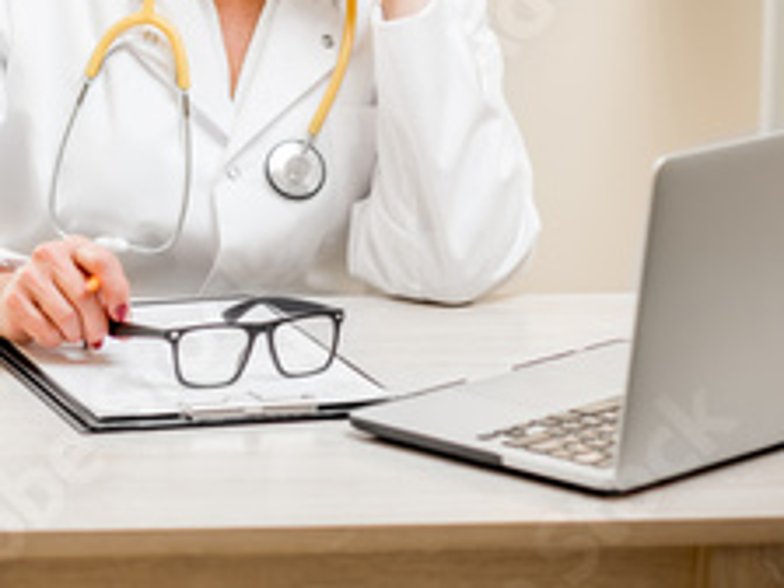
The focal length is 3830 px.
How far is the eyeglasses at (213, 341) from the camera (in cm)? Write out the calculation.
Opposite edges: (109, 334), (344, 319)
Actual size ~ 14.4 cm
Apparent size = sqrt((344 - 109)**2 + (334 - 319)**2) = 235 px
Depth = focal length * actual size / apparent size = 3830 * 14.4 / 235 = 234.7 cm
